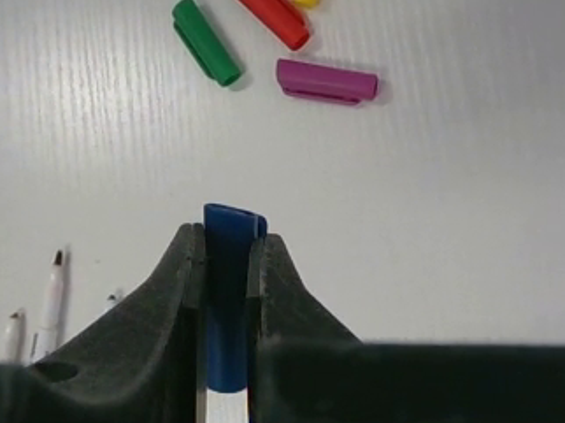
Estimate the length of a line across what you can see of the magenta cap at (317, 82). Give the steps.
Actual size ≈ 4.2 cm
Endpoints: (276, 75), (376, 93)
Size in the image = sqrt((376 - 276)^2 + (93 - 75)^2) = 102 px
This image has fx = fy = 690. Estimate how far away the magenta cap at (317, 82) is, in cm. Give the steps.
Depth = focal length * actual size / size in the image = 690 * 4.2 / 102 = 28.4 cm
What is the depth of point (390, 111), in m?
0.28
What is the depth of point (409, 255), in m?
0.28
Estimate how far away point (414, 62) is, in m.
0.28
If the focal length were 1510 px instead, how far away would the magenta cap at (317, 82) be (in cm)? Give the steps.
Depth = focal length * actual size / size in the image = 1510 * 4.2 / 102 = 62.2 cm
